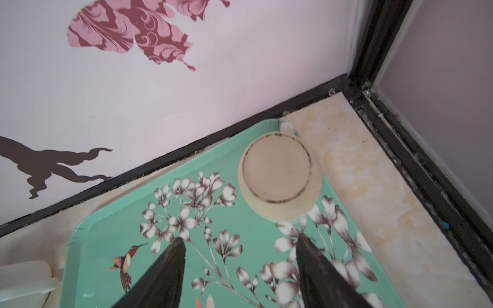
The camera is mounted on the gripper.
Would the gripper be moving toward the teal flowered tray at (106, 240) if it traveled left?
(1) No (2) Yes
2

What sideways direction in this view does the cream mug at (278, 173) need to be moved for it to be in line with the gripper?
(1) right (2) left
2

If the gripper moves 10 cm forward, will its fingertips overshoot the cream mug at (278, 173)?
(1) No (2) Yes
2

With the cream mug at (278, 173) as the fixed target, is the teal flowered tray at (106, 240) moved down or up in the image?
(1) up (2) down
1

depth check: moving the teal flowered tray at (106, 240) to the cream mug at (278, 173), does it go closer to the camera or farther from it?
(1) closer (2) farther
1

